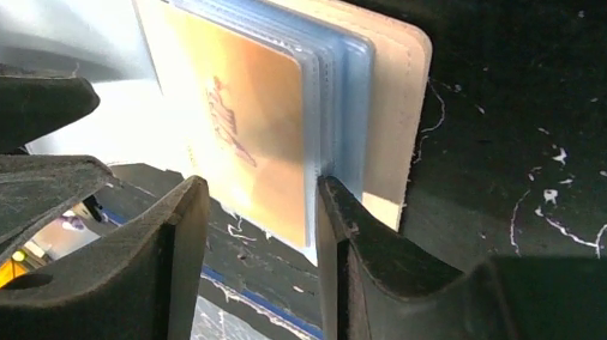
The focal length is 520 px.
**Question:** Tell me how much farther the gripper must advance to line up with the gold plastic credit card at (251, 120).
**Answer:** About 0.5 inches

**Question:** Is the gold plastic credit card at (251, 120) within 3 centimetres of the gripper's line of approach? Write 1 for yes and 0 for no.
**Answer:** 1

